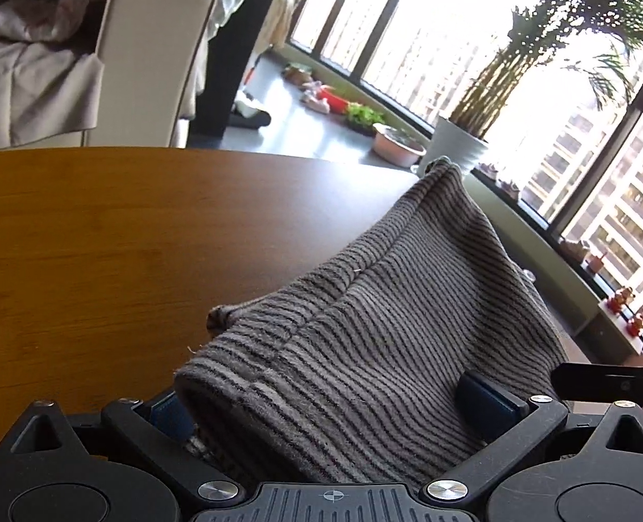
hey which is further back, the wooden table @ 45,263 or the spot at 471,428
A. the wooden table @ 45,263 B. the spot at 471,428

A

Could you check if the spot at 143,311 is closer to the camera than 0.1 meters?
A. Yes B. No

B

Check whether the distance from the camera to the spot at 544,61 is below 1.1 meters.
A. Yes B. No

B

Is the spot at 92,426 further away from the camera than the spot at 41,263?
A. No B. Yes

A

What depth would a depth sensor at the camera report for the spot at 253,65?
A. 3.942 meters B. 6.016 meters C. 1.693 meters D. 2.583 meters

C

